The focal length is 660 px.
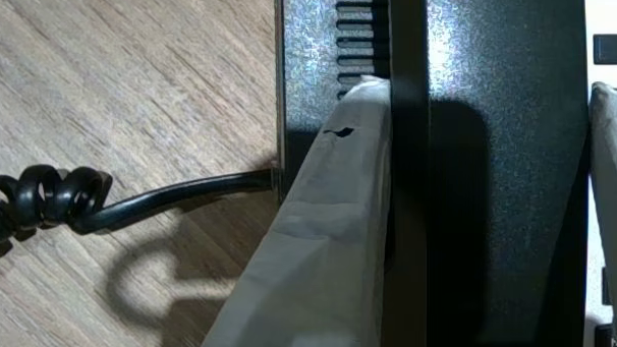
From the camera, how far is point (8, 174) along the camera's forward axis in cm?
19.9

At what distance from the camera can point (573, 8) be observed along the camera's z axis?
95 millimetres

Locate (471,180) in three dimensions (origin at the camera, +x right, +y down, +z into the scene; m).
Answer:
(0.024, 0.001, 0.094)

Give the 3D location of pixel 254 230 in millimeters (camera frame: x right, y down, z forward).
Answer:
(-15, 16, 201)

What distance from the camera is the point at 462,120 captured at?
94 mm

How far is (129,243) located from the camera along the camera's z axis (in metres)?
0.199

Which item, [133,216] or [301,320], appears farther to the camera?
[133,216]

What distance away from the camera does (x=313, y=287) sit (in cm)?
6.7

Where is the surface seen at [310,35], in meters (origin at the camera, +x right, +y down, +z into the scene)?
(0.001, -0.027, 0.132)

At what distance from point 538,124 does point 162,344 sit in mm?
139

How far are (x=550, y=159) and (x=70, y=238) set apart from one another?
14.5 cm

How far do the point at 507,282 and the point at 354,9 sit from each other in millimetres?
64

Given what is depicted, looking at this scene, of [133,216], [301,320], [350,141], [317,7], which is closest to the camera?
[301,320]

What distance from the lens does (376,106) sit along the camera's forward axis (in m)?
0.097

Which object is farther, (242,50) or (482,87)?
(242,50)

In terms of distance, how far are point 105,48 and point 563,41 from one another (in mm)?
145

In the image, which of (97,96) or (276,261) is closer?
(276,261)

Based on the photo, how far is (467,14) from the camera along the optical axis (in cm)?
9.4

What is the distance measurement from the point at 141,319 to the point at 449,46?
138mm

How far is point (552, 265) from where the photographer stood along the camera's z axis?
0.314 feet

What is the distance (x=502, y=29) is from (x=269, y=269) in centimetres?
5.1

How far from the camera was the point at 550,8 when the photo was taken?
0.312 feet

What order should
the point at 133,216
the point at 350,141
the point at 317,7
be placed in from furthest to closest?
1. the point at 133,216
2. the point at 317,7
3. the point at 350,141
